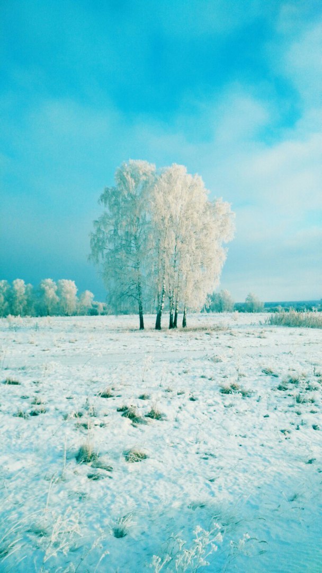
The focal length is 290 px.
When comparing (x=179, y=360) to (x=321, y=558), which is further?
(x=179, y=360)

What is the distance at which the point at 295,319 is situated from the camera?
23750 millimetres

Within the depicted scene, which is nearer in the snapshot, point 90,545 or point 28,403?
point 90,545

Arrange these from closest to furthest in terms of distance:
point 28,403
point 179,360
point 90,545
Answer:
1. point 90,545
2. point 28,403
3. point 179,360

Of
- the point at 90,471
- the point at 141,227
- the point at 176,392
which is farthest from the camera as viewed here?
the point at 141,227

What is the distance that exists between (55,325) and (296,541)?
70.5ft

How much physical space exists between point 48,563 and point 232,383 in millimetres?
5506

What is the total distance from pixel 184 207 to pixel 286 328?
1173cm

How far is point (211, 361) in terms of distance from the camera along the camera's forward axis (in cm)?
952

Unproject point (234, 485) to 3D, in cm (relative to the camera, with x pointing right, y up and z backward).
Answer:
(88, -238, -345)

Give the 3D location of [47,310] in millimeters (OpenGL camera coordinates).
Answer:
(-27230, -5676, -69312)

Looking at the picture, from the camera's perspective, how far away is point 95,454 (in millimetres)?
3781

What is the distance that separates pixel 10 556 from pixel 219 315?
35.3 meters

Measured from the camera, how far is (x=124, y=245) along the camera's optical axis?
65.9ft

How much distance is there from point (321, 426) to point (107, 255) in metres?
16.8

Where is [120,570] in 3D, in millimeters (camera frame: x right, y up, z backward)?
(-317, -2217, -2250)

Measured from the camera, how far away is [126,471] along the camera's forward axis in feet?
11.8

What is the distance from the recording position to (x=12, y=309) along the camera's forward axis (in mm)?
66188

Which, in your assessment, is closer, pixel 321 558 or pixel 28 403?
pixel 321 558

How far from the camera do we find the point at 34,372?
7.37 m

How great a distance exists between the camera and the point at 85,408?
5.23 m

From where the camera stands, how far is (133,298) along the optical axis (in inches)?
783

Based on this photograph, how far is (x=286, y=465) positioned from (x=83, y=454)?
8.99ft
